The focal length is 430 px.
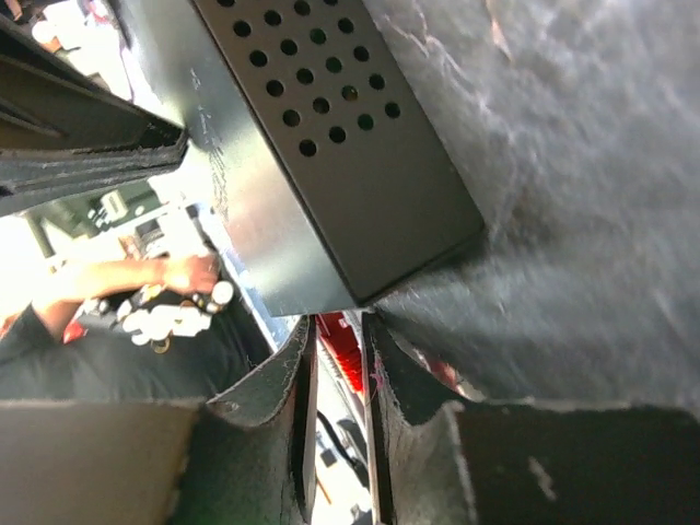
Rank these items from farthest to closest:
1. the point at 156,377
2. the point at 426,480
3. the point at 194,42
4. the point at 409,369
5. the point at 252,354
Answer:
the point at 252,354 > the point at 156,377 > the point at 409,369 > the point at 194,42 > the point at 426,480

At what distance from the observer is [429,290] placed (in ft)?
0.324

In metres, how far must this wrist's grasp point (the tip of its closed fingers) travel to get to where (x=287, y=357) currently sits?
0.048

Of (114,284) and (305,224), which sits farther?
(114,284)

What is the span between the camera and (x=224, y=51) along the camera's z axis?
62mm

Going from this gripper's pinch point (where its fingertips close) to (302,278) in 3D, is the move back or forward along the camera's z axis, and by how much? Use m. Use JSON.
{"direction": "back", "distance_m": 0.065}

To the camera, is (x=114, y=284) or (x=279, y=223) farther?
(x=114, y=284)

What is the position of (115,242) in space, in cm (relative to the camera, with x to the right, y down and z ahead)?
(-199.6, -18.3, 364.6)

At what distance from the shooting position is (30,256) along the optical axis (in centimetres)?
343.9

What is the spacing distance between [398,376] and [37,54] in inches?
5.64

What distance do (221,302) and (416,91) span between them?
0.999 meters

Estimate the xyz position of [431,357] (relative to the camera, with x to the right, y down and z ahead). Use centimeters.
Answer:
(2.3, 2.6, 11.9)

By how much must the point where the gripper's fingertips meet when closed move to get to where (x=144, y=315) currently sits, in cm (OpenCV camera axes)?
(-43.4, 9.1, 76.4)

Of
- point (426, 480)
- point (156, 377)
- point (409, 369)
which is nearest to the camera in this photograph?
point (426, 480)

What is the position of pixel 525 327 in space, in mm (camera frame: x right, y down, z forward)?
(30, 11, 72)

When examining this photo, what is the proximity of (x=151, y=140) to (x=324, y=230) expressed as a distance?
10.7 centimetres

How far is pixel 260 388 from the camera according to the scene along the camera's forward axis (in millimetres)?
84

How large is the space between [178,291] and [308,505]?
1.002 m

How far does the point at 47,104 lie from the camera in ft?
0.421

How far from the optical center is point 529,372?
77 millimetres

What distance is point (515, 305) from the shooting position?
7.1cm

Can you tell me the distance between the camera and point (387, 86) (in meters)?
0.066

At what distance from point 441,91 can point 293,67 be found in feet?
0.072

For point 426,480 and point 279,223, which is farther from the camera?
point 279,223

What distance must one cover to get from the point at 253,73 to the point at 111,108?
0.102m

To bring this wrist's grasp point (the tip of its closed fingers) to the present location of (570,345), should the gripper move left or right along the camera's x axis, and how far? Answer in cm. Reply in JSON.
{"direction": "right", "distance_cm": 3.5}

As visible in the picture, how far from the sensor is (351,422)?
0.328m
